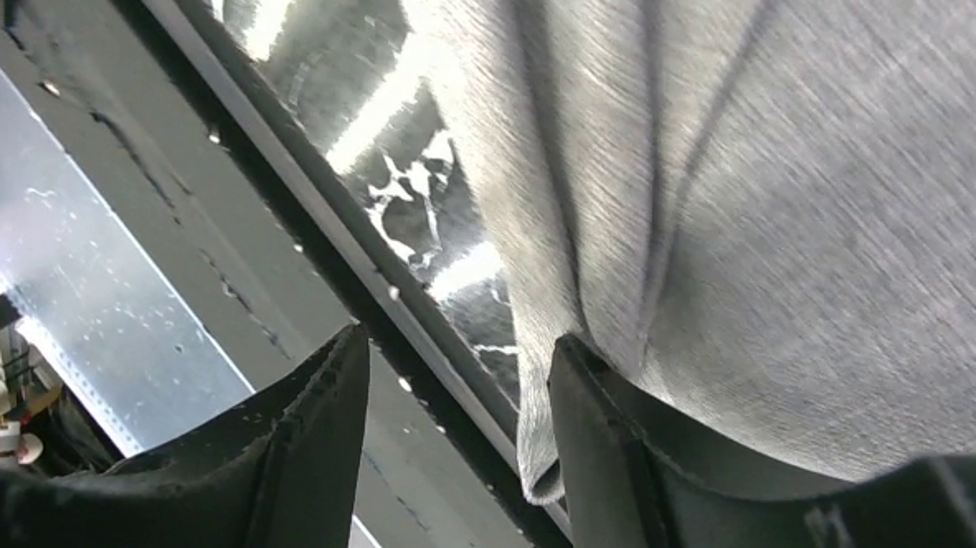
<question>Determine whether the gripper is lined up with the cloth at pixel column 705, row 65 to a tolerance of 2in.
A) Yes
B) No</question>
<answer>B</answer>
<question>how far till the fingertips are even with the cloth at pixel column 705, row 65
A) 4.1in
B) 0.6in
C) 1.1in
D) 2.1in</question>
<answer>B</answer>
